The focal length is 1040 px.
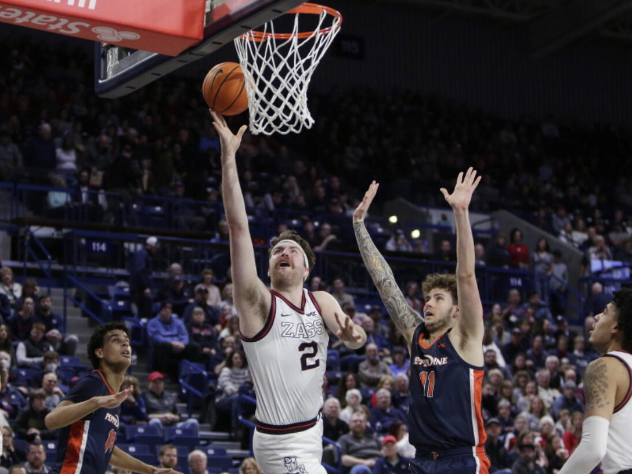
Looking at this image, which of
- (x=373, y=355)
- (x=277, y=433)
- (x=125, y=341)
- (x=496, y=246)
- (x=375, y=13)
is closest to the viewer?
(x=277, y=433)

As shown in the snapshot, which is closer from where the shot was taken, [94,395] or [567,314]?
[94,395]

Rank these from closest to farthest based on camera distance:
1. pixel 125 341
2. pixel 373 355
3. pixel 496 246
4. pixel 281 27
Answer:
pixel 125 341, pixel 373 355, pixel 281 27, pixel 496 246

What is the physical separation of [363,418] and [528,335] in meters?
5.55

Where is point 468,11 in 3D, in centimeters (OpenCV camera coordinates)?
(402, -595, 2729)

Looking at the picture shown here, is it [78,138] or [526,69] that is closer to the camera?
[78,138]

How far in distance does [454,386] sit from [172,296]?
32.1 ft

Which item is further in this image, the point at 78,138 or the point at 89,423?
the point at 78,138

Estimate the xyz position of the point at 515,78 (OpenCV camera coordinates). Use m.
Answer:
(5.60, -4.47, 29.09)

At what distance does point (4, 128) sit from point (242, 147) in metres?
5.10

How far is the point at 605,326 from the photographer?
5.54m

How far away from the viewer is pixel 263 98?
24.7ft

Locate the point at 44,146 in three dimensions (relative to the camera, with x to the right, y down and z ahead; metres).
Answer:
(-4.69, -1.56, 17.98)

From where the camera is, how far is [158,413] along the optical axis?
508 inches

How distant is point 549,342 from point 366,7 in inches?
502

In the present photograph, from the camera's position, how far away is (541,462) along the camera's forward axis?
43.8 ft

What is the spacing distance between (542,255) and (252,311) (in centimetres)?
1563

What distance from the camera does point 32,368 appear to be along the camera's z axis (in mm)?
12623

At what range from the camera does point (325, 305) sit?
623 centimetres

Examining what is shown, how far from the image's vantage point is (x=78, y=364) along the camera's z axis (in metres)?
13.1

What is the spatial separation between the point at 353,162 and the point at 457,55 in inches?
275

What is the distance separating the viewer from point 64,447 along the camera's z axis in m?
6.56

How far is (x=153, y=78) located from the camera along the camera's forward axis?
20.4 feet
